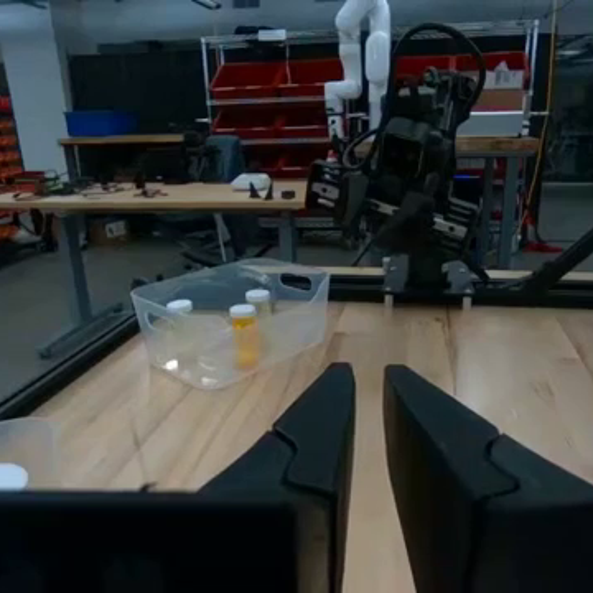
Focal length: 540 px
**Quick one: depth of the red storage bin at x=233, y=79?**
About 4022 mm

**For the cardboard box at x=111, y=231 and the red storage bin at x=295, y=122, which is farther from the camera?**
The cardboard box

